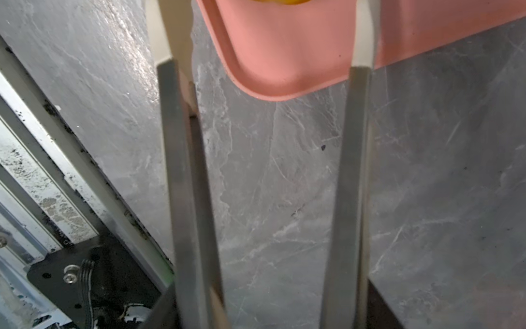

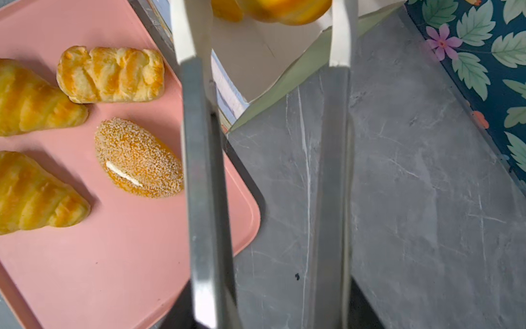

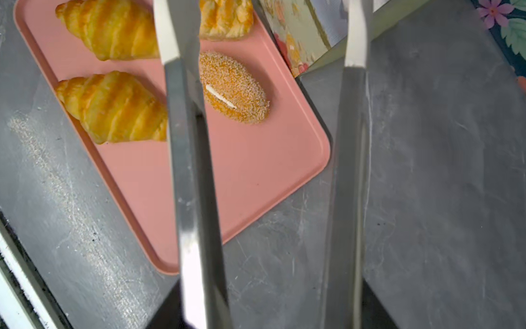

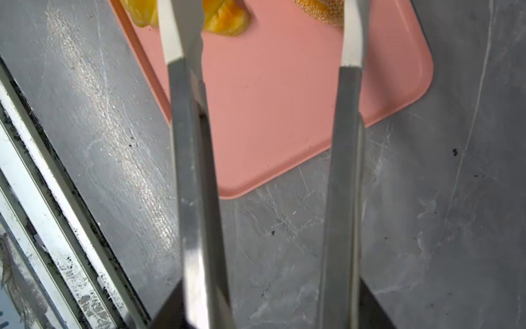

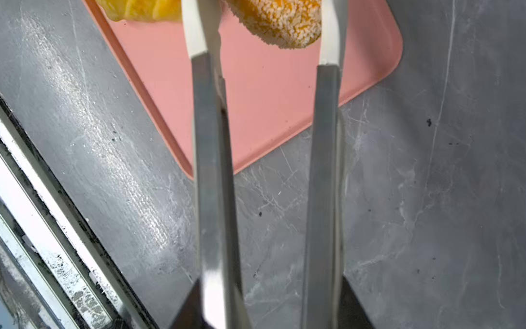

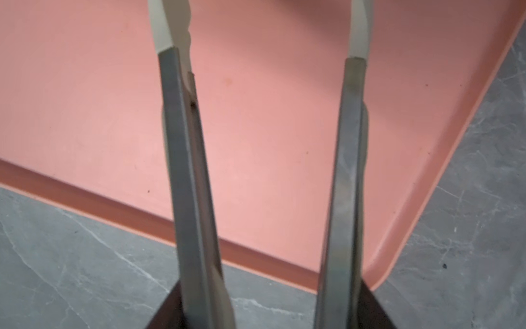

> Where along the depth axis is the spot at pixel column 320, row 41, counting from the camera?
Around 0.195 m.
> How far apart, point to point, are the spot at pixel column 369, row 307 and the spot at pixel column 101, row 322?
Around 0.235 m.
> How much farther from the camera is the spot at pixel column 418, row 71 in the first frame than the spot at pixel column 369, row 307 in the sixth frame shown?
0.122 m.
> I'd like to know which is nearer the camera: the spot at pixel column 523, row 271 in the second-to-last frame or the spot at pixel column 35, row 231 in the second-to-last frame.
The spot at pixel column 35, row 231 in the second-to-last frame.
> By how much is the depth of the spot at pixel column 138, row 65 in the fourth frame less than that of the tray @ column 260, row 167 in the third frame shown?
0.146 m.
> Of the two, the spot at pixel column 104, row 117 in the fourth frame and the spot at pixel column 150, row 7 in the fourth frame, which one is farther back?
The spot at pixel column 104, row 117 in the fourth frame.
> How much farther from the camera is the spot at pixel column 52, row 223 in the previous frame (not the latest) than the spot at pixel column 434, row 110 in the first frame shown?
0.114 m.
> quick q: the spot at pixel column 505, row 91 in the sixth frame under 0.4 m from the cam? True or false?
True.
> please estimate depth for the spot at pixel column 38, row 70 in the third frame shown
Around 0.400 m.
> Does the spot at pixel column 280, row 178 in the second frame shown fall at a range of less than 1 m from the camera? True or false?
True.
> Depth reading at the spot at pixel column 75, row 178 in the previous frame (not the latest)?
Around 0.339 m.
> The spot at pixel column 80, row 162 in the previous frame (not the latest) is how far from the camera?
Around 0.336 m.
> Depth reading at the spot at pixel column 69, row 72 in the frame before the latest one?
Around 0.316 m.
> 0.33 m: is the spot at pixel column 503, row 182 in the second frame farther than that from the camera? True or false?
True.
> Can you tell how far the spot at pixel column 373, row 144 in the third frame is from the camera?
Around 0.477 m.
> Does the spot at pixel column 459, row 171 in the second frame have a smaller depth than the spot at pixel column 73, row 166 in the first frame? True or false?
False.
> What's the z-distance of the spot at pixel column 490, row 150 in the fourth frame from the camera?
Around 0.363 m.
